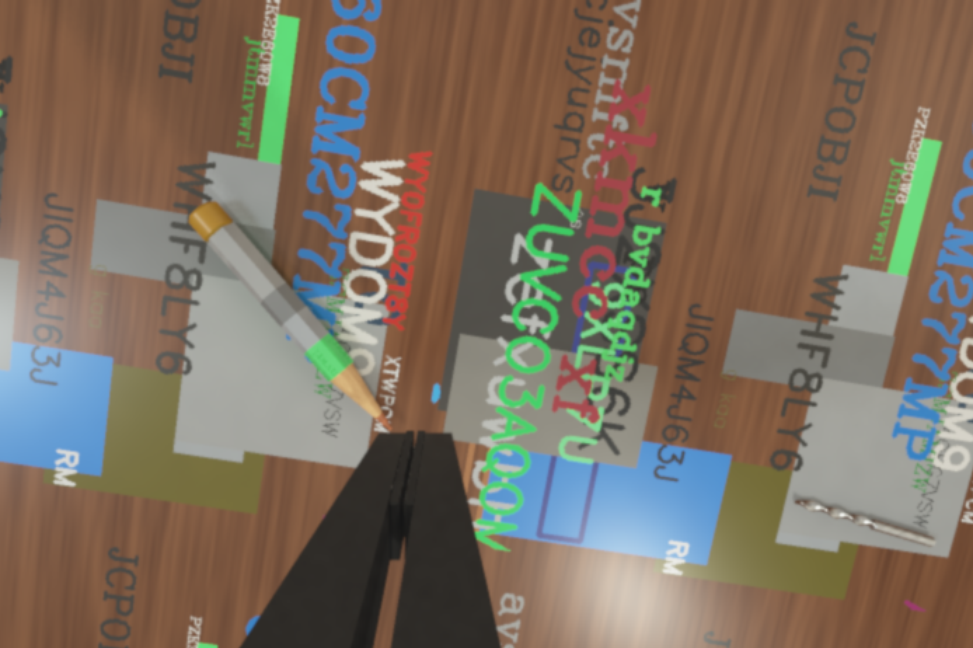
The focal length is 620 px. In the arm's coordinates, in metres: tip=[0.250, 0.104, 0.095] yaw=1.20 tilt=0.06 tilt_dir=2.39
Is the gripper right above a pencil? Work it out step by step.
Pencil: pixel (282, 305)
Spot straight below the gripper: (423, 397)
Gap right in the image ≈ -0.044 m
Gap up in the image ≈ 0.032 m
Image right, in the arm's axes = (cos(yaw), sin(yaw)) = (cos(1.20), sin(1.20)) = (0.362, 0.932)
Image up, in the arm's axes = (-sin(yaw), cos(yaw)) = (-0.932, 0.362)
Move = gap right * image right + gap up * image up = -0.044 * (0.362, 0.932) + 0.032 * (-0.932, 0.362) = (-0.046, -0.029) m
Target = tip + move = (0.250, 0.104) + (-0.046, -0.029) = (0.204, 0.075) m
Length of the move = sqrt((-0.046)^2 + (-0.029)^2) = 0.054 m
Lined up (within 0.02 m)? 0.054 >= 0.02, so no
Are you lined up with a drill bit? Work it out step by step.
Drill bit: pixel (869, 523)
Spot straight below the gripper: (423, 397)
Gap right in the image ≈ 0.157 m
Gap up in the image ≈ -0.046 m
Image right, in the arm's axes = (cos(yaw), sin(yaw)) = (cos(1.20), sin(1.20)) = (0.362, 0.932)
Image up, in the arm's axes = (-sin(yaw), cos(yaw)) = (-0.932, 0.362)
Move = gap right * image right + gap up * image up = 0.157 * (0.362, 0.932) + (-0.046) * (-0.932, 0.362) = (0.100, 0.130) m
Target = tip + move = (0.250, 0.104) + (0.100, 0.130) = (0.350, 0.234) m
Length of the move = sqrt(0.100^2 + 0.130^2) = 0.164 m
Lined up (within 0.02 m)? 0.164 >= 0.02, so no
